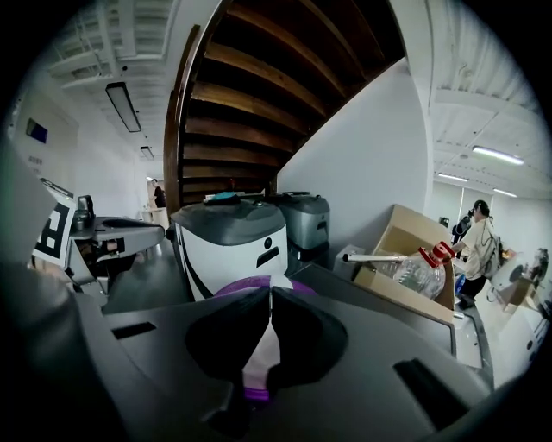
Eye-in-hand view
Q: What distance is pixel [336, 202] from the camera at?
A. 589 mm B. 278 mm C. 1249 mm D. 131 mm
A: C
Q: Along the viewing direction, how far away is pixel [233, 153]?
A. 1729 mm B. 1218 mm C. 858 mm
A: B
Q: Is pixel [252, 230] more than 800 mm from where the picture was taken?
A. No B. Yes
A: A
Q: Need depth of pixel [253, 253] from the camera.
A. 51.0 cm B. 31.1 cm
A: A
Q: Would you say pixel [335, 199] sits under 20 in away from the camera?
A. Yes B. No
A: B
